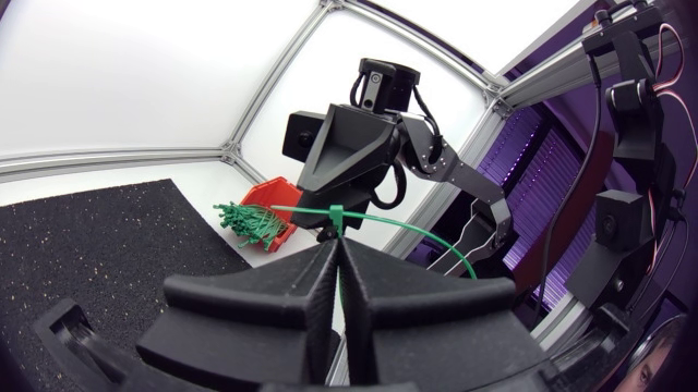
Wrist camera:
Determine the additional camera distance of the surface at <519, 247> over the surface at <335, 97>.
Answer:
51.5 inches
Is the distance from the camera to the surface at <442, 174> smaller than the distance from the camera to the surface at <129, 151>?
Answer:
Yes
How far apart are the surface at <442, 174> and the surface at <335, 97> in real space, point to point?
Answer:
24.3 inches
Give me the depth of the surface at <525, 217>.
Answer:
83.0 inches
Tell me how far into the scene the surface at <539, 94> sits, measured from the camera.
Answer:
17.9 inches
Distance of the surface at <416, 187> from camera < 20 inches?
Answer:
No
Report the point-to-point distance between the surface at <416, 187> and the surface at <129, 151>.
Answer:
34.4 inches
